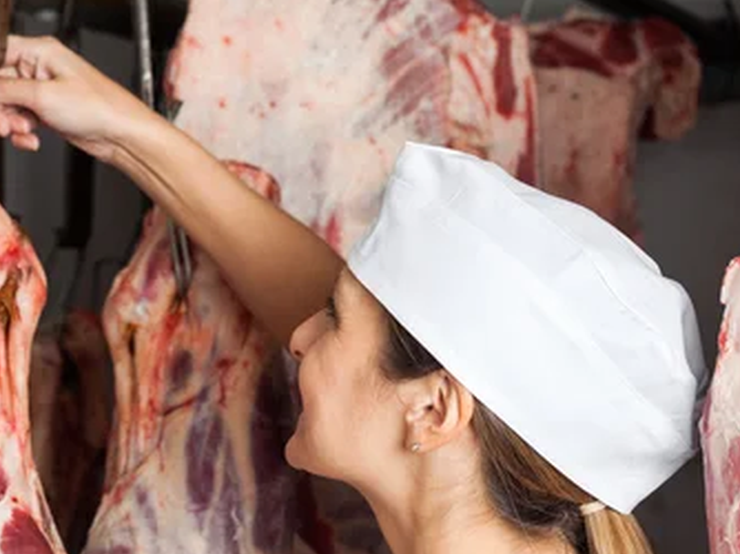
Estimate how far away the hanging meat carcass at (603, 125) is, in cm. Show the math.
Edges: (630, 20), (632, 236)
True size: about 33.9 cm
Size in pixels = sqrt((632 - 630)^2 + (236 - 20)^2) = 216 px
Focal length: about 1650 px
Depth = focal length * true size / size in pixels = 1650 * 33.9 / 216 = 259.0 cm
